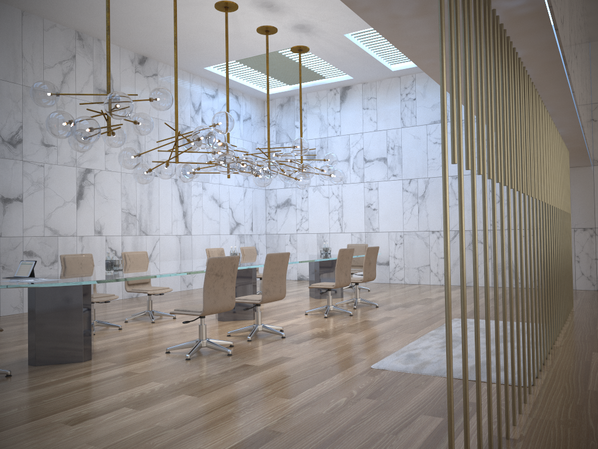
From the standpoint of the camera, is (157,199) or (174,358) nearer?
(174,358)

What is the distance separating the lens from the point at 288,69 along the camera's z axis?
39.8 ft

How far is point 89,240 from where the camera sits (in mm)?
9567

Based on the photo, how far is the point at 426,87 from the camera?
480 inches

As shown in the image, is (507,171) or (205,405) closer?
(507,171)

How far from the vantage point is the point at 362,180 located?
13004mm

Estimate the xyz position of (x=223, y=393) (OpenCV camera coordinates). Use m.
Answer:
(-0.58, 1.28, 3.94)

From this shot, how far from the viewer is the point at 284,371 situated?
455cm

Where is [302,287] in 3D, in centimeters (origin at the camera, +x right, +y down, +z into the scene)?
(7, 145, 1186)

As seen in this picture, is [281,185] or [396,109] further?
[281,185]

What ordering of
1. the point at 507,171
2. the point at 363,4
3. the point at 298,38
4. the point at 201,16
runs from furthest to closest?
the point at 298,38, the point at 201,16, the point at 507,171, the point at 363,4

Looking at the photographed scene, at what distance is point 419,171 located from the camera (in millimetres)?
12253

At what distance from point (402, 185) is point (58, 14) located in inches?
313

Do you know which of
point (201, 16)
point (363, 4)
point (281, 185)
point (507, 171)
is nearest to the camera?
point (363, 4)

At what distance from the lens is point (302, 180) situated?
8641 millimetres

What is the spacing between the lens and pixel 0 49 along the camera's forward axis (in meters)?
8.26

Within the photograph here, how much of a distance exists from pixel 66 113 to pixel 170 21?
15.2 feet

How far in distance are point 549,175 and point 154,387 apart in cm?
435

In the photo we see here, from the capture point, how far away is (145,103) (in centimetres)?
1081

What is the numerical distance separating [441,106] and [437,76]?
2.55 m

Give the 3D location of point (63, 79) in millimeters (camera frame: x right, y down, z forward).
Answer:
(-4181, -2571, 9212)

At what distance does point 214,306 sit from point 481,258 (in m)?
8.00

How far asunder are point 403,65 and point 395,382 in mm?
9387
